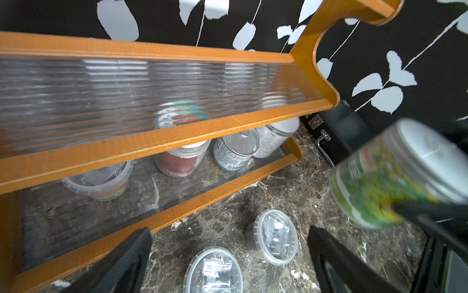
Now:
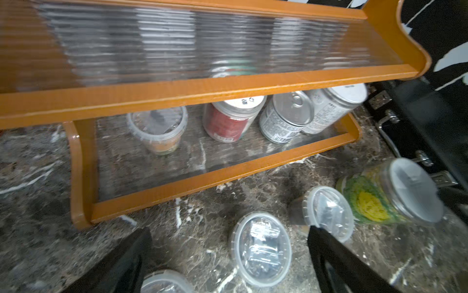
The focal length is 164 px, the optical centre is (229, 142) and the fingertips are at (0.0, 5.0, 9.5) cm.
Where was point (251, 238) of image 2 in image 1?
[203, 278]
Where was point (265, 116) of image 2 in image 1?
[216, 147]
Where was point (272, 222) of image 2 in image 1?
[224, 256]
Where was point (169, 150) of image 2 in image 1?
[114, 195]
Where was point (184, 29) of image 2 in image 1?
[131, 79]
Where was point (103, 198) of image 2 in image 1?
[29, 265]
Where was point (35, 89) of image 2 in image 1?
out of view
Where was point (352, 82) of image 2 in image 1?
[281, 120]
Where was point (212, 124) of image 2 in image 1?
[164, 161]
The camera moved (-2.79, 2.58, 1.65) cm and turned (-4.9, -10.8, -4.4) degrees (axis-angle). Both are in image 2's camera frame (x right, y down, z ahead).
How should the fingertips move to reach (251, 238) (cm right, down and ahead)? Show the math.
Same point in image 1: (203, 278)
Lens distortion: small
With the camera's turn undone = (203, 278) rotated by (4.9, 10.8, 4.4) degrees = (226, 253)
Disparity in x = 226 - 251 = -25 px
Pixels from centre = 226 - 229 = -3 px
Depth = (focal length × move right - pixels from centre × move ahead) / disparity = (164 × (-2.79) - (-3) × 1.65) / (-25) = (-457.56 - (-4.95)) / (-25) = -452.61 / (-25) = 18.1 cm
Right of the camera ≈ 2.4 cm
Down from the camera ≈ 10.0 cm
From the fingertips = (right, down, depth) - fingertips = (2.4, 10.0, 18.1) - (0.0, 5.0, 9.5) = (2.4, 5.0, 8.6) cm
Is that point where the fingertips would close? no
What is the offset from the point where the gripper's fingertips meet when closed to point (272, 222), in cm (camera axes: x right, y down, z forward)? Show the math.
Same point in image 1: (224, 256)
Lens distortion: small
With the camera's turn undone = (224, 256) rotated by (4.9, 10.8, 4.4) degrees = (247, 237)
Disparity in x = 247 - 272 = -25 px
Pixels from centre = 247 - 229 = 18 px
Depth = (focal length × move right - pixels from centre × move ahead) / disparity = (164 × (-2.79) - 18 × 1.65) / (-25) = (-457.56 - 29.7) / (-25) = -487.26 / (-25) = 19.5 cm
Right of the camera ≈ 5.0 cm
Down from the camera ≈ 9.0 cm
From the fingertips = (right, down, depth) - fingertips = (5.0, 9.0, 19.5) - (0.0, 5.0, 9.5) = (5.0, 4.0, 10.0) cm
Is that point where the fingertips would close? no
